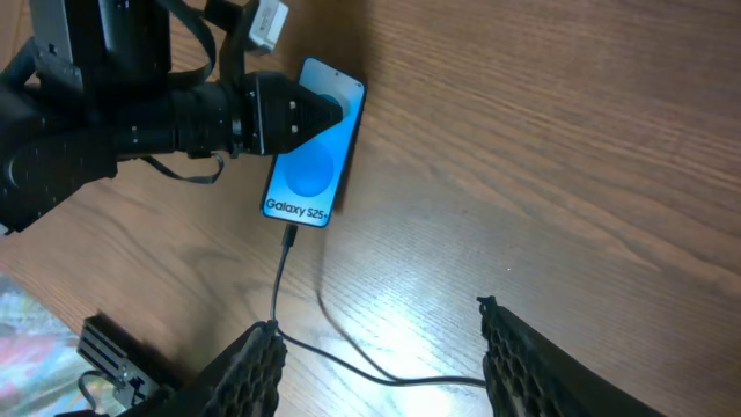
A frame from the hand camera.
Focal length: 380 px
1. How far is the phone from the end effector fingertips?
29.1 cm.
